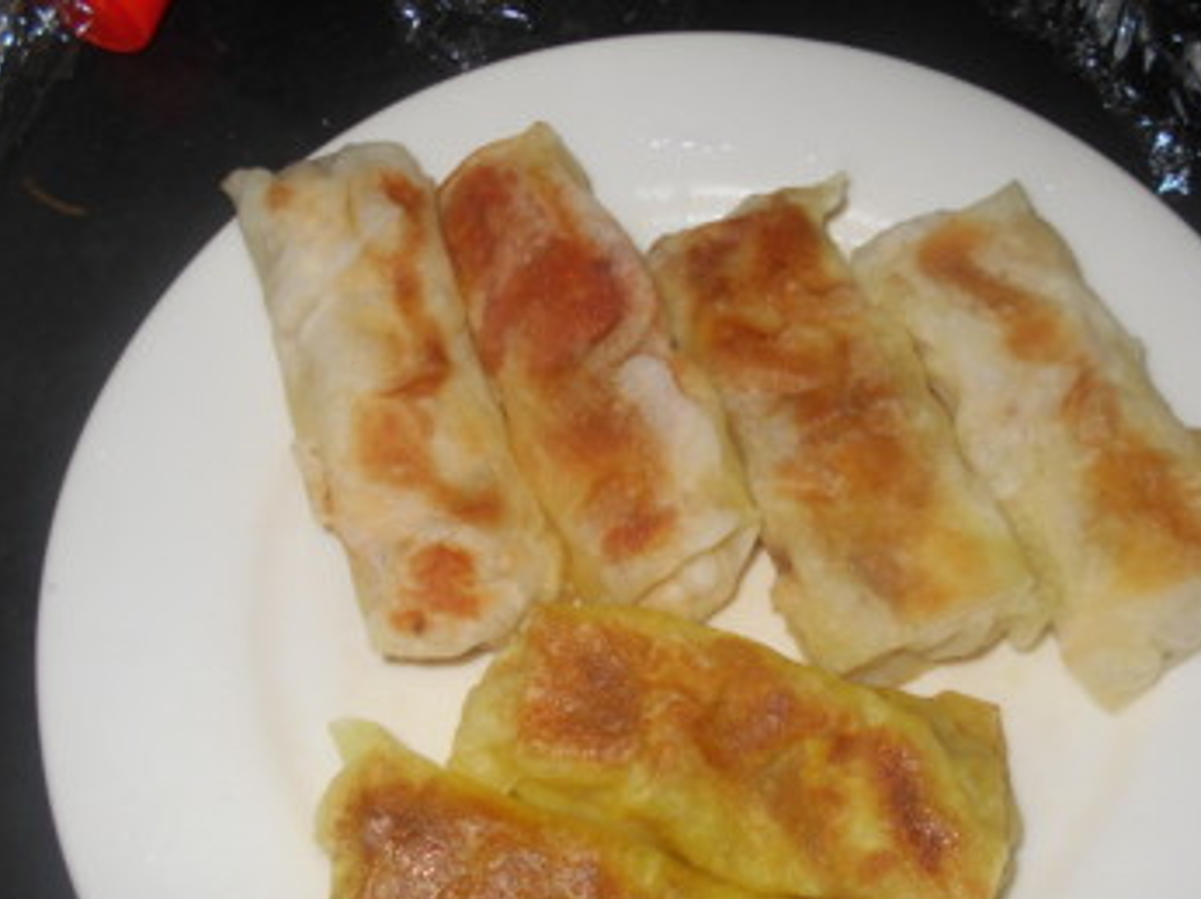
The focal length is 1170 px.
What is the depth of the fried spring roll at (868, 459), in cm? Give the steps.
Endpoints: (737, 208), (942, 664)
Actual size ≈ 10.7 cm
Apparent size = sqrt((942 - 737)^2 + (664 - 208)^2) = 500 px
Depth = focal length * actual size / apparent size = 1170 * 10.7 / 500 = 25.0 cm
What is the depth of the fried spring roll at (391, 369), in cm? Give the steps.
Endpoints: (306, 161), (479, 652)
Actual size ≈ 11.0 cm
Apparent size = sqrt((479 - 306)^2 + (652 - 161)^2) = 521 px
Depth = focal length * actual size / apparent size = 1170 * 11.0 / 521 = 24.7 cm
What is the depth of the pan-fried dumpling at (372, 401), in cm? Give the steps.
Endpoints: (306, 161), (479, 652)
Actual size ≈ 11.0 cm
Apparent size = sqrt((479 - 306)^2 + (652 - 161)^2) = 521 px
Depth = focal length * actual size / apparent size = 1170 * 11.0 / 521 = 24.7 cm
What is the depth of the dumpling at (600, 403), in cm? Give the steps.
Endpoints: (490, 143), (698, 620)
Actual size ≈ 11.1 cm
Apparent size = sqrt((698 - 490)^2 + (620 - 143)^2) = 520 px
Depth = focal length * actual size / apparent size = 1170 * 11.1 / 520 = 25.0 cm
